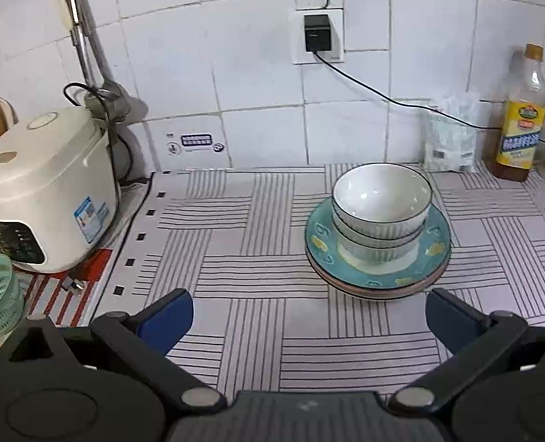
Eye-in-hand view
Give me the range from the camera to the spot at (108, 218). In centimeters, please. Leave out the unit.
60.2

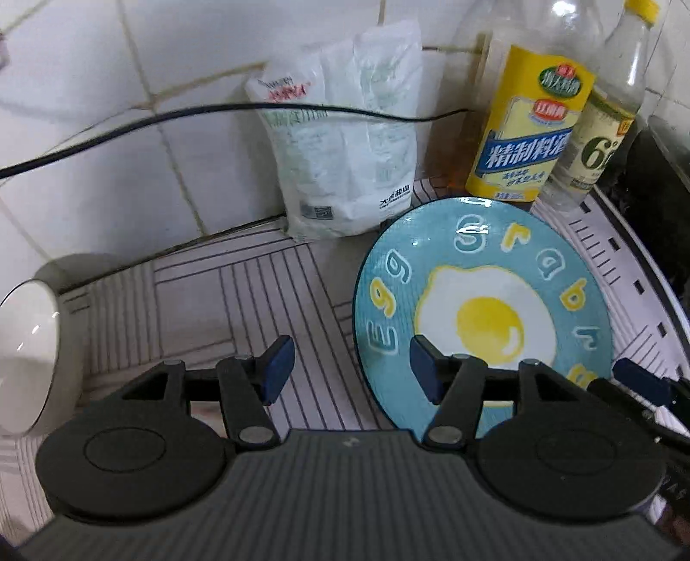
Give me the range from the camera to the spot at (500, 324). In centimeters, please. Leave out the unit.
20.8

